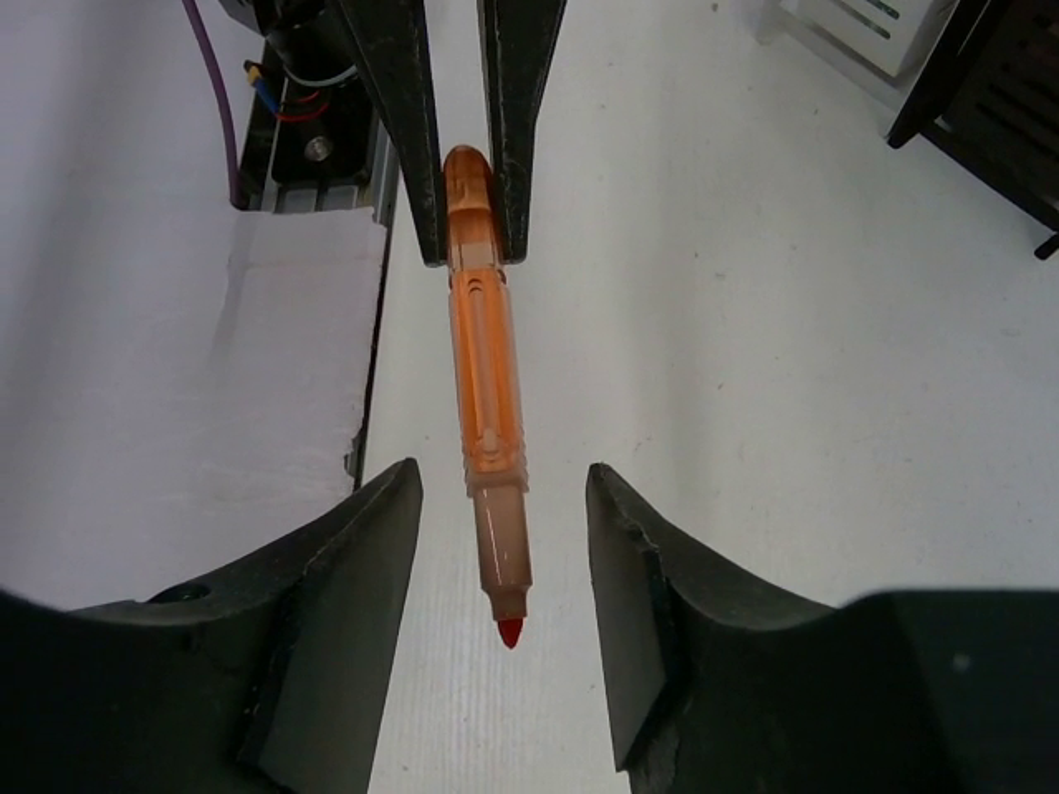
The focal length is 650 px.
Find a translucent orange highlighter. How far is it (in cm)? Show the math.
Location: (480, 305)
Endpoints: (459, 400), (518, 394)
Size in the image = √((518 − 459)² + (400 − 394)²) = 59 px
True size ≈ 1.2 cm
Depth = focal length × true size / size in the image = 650 × 1.2 / 59 = 13.2 cm
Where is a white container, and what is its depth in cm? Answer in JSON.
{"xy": [891, 33], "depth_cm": 34.7}
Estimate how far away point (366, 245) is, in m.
0.42
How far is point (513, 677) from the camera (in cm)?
32.9
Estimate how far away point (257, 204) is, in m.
0.45
